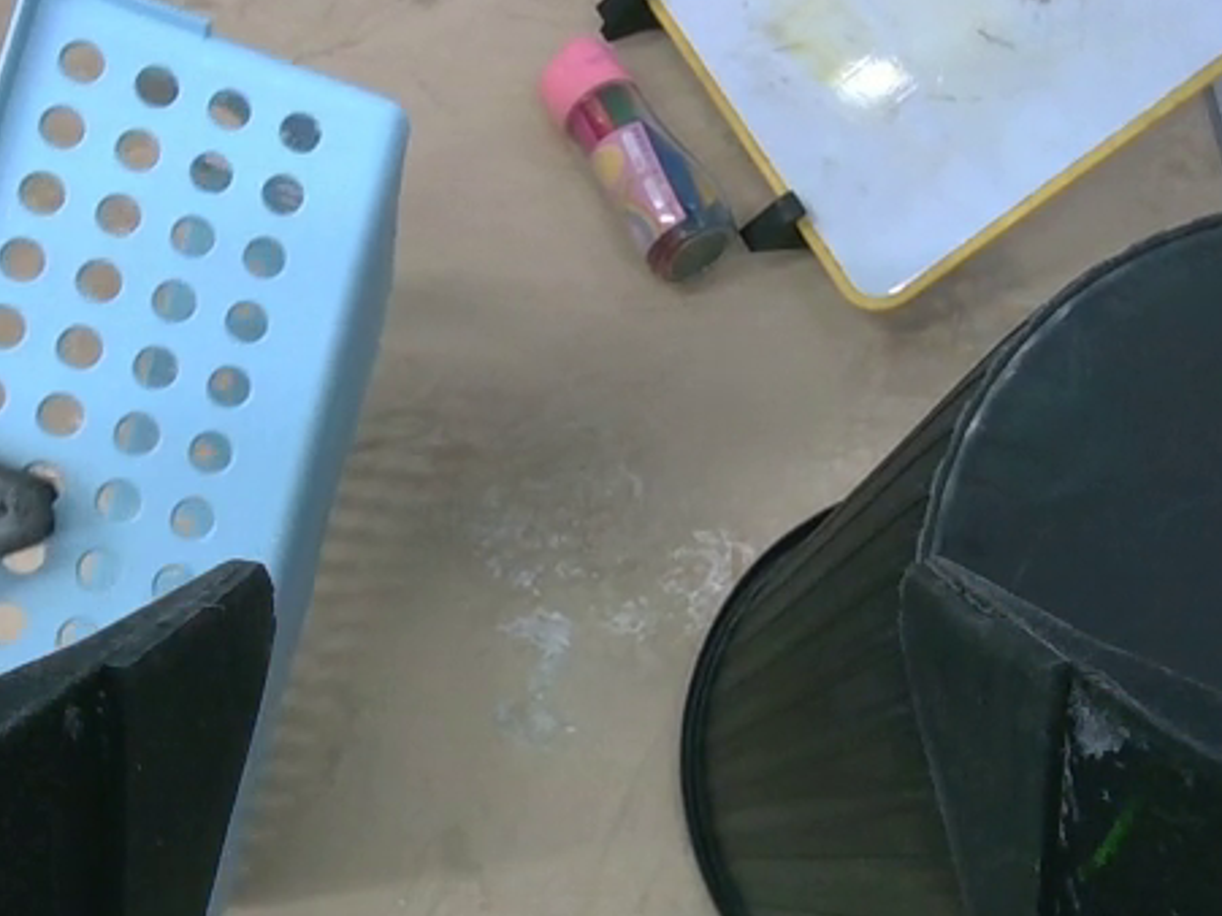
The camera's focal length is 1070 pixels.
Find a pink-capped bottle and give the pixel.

(643,158)

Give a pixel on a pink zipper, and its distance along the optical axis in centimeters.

Not in the image

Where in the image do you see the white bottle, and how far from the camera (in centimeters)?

Not in view

